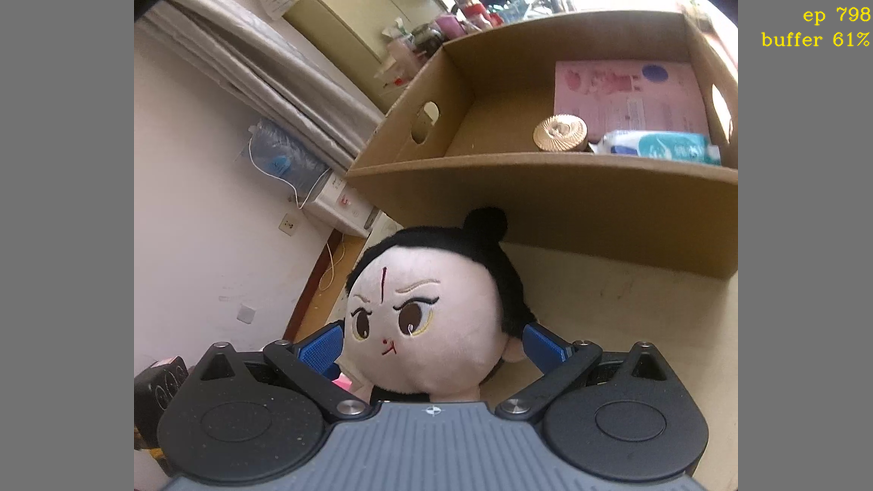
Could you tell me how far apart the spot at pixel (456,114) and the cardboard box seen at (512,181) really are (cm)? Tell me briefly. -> ~26.4 cm
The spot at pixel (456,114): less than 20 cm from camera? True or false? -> False
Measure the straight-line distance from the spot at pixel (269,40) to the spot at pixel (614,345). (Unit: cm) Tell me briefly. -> Straight line: 113.6 cm.
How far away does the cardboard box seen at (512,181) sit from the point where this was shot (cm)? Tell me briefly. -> Maybe 16.9 cm.
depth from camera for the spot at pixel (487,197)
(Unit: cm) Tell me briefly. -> Approximately 19.8 cm.
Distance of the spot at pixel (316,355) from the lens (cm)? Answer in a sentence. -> The spot at pixel (316,355) sits about 10.0 cm away.
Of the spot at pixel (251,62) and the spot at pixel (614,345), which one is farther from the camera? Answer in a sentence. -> The spot at pixel (251,62) is further away.
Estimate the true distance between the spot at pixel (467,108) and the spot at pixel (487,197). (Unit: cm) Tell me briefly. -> Estimated: 26.8 cm.
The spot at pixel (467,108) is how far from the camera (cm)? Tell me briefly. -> 39.1 cm or so.
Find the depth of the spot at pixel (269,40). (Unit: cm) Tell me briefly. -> About 62.0 cm.
